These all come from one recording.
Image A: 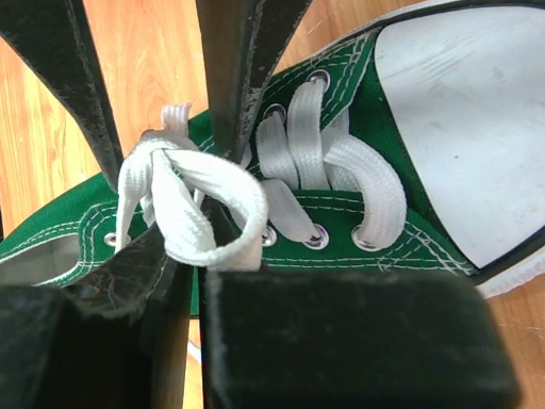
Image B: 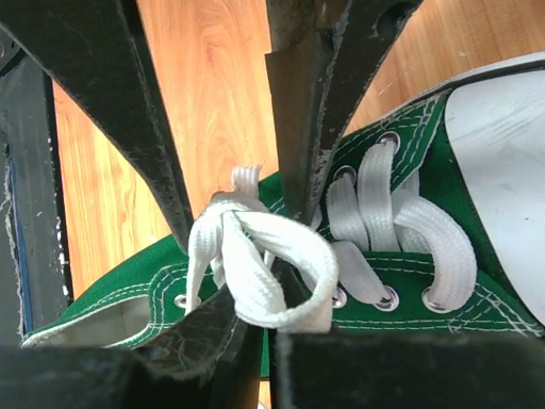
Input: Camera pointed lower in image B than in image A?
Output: No
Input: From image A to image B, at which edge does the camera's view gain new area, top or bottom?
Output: Top
